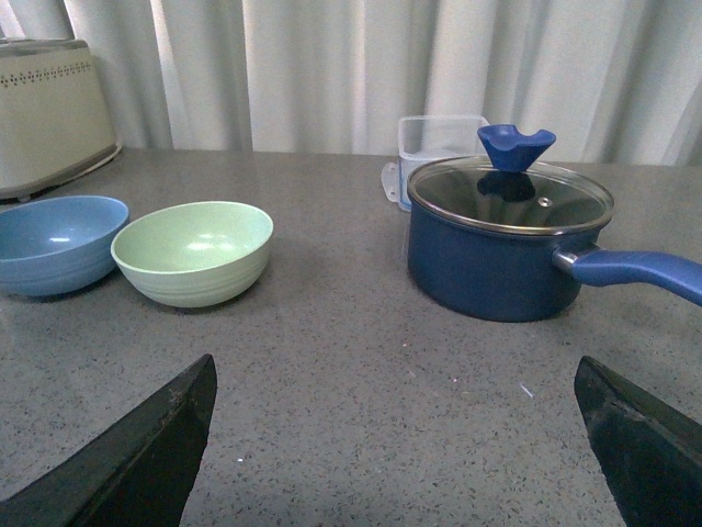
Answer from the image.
(1) Tell me which of the spot at pixel (x=365, y=273) and the spot at pixel (x=324, y=177) is more distant from the lens.
Solution: spot at pixel (x=324, y=177)
(2) Find the distance between the spot at pixel (x=351, y=491) and the camera. Measure in inches. Number only.
Solution: 9.4
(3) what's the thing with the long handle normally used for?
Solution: It's for cooking or heating food on a stove.
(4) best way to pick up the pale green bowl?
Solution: Pinch it gently by the rim with one finger inside and one outside, and keep it level as you lift.
(5) closer one? the spot at pixel (x=491, y=453) / the pot at pixel (x=483, y=276)
Solution: spot at pixel (x=491, y=453)
(6) What distance separates the spot at pixel (x=324, y=177) from the pot at pixel (x=483, y=276)? Measure in inches. Number only.
Solution: 15.6
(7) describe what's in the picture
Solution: A speckled grey countertop holds two bowls, a lidded blue saucepan, a clear plastic container and part of a cream-coloured appliance, with a white curtain behind and dark gripper fingers in the foreground.
